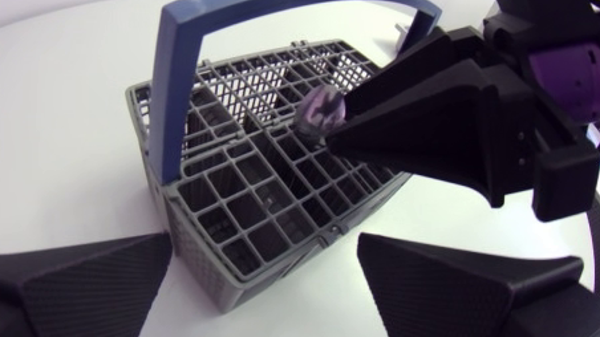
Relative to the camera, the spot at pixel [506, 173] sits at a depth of 9.8 cm.
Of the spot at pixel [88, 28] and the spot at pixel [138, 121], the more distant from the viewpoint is the spot at pixel [88, 28].
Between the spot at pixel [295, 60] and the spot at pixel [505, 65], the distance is 17.3 cm.
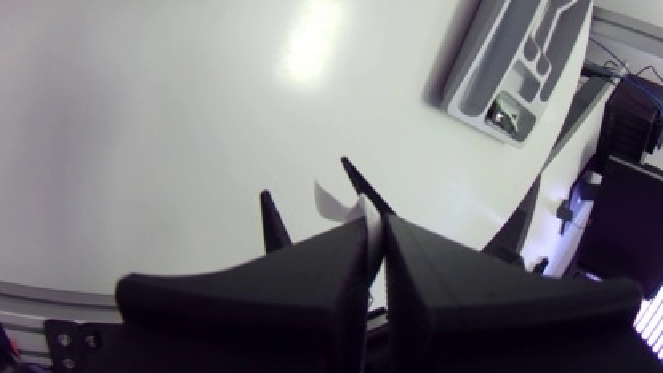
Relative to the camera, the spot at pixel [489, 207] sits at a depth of 69.9 cm.
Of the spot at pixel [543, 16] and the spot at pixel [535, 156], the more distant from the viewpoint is the spot at pixel [535, 156].
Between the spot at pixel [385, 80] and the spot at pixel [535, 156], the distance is 54.5 cm.
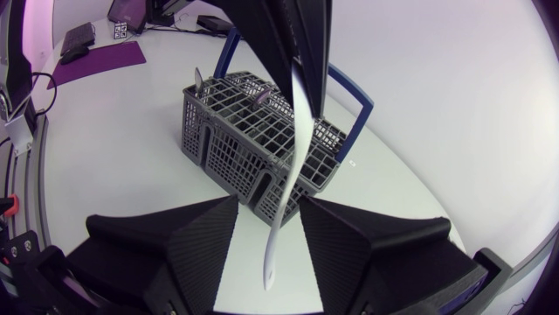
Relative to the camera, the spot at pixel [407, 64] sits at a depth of 49.9 cm.
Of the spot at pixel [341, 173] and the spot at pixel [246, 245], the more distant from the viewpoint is the spot at pixel [341, 173].
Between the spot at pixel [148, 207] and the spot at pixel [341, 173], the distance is 38.6 cm.
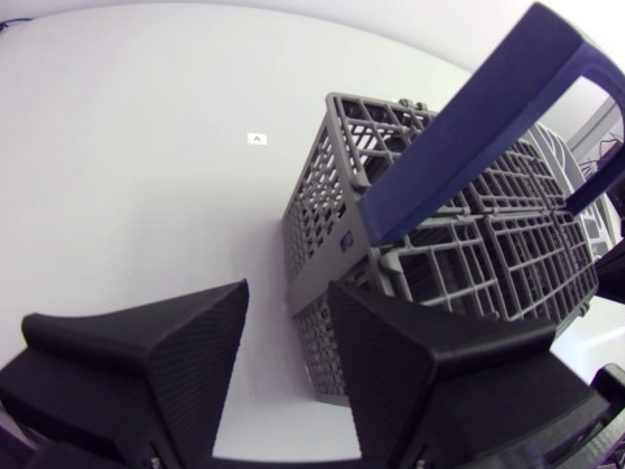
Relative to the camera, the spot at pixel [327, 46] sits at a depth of 41.0 cm.
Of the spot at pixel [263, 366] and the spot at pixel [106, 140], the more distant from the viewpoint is the spot at pixel [106, 140].
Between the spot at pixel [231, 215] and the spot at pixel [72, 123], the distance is 19.7 cm.
